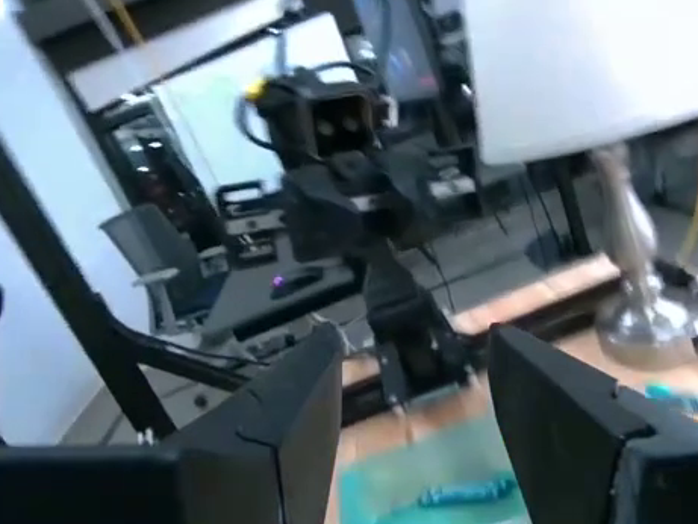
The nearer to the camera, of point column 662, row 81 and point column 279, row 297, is point column 662, row 81.
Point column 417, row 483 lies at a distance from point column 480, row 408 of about 12.9 centimeters.
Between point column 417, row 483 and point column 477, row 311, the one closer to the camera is point column 417, row 483.
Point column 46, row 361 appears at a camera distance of 278.3 centimeters.
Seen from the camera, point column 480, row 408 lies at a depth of 59.5 centimeters.
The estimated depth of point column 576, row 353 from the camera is 61.3 centimeters.
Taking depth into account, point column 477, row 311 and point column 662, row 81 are 48.3 centimeters apart.
